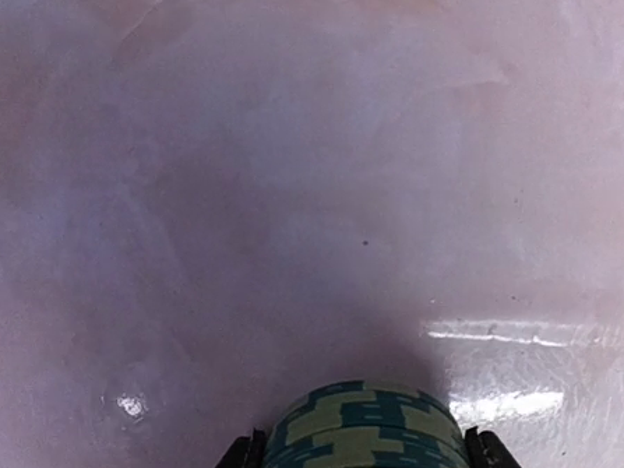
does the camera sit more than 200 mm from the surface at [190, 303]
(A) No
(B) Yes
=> (A) No
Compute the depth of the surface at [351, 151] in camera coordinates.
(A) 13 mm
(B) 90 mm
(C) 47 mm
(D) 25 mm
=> (B) 90 mm
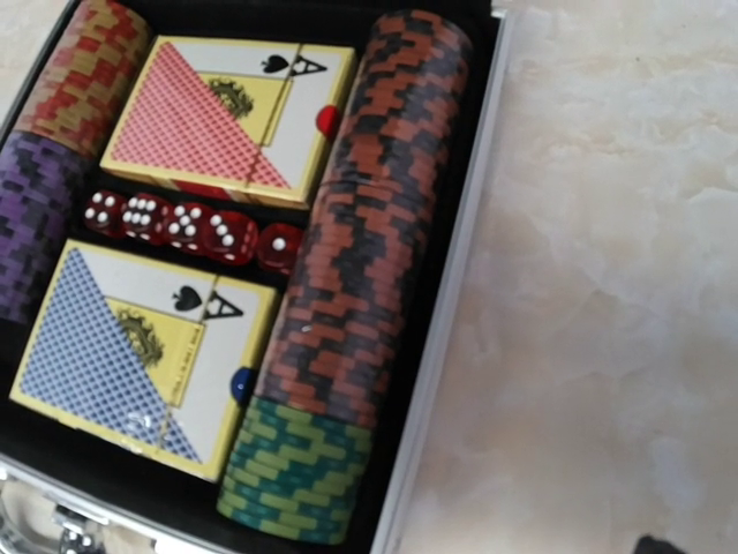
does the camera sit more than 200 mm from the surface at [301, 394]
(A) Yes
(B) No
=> (B) No
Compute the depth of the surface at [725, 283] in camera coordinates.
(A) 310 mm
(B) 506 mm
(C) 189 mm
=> (C) 189 mm
